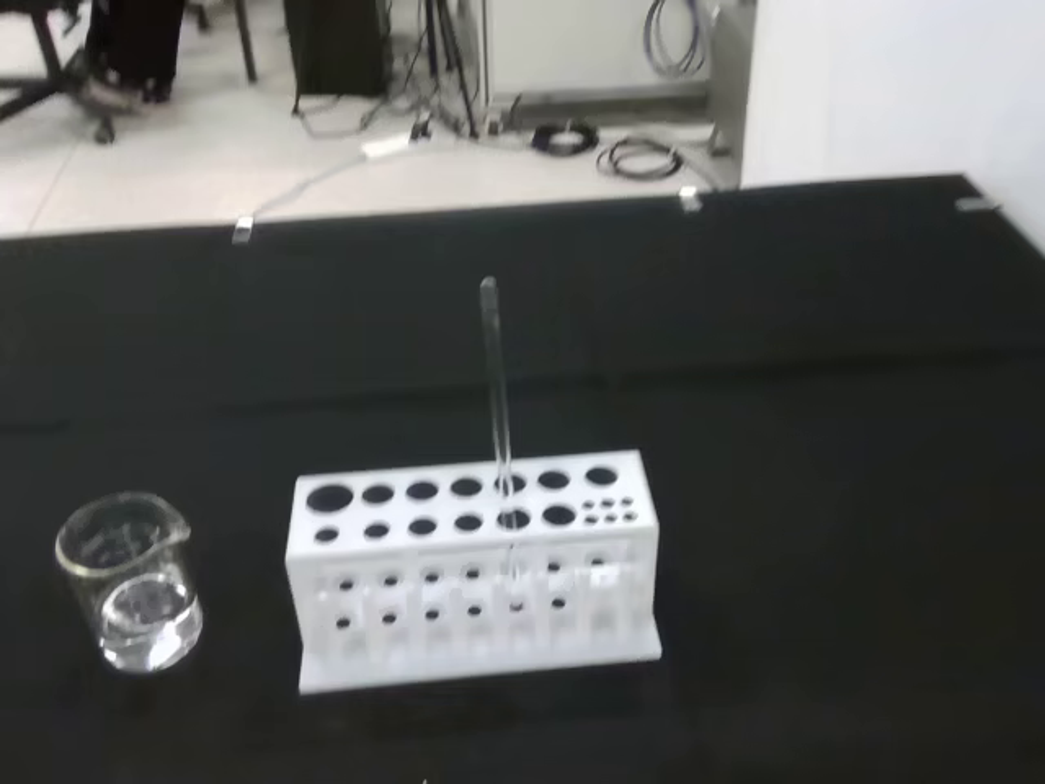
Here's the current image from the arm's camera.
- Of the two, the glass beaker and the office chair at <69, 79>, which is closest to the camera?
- the glass beaker
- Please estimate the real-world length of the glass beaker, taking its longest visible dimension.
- 115 millimetres
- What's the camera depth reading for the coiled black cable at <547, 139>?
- 2984 millimetres
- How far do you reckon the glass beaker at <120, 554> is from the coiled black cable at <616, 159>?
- 2435 millimetres
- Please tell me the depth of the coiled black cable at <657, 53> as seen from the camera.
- 2978 millimetres
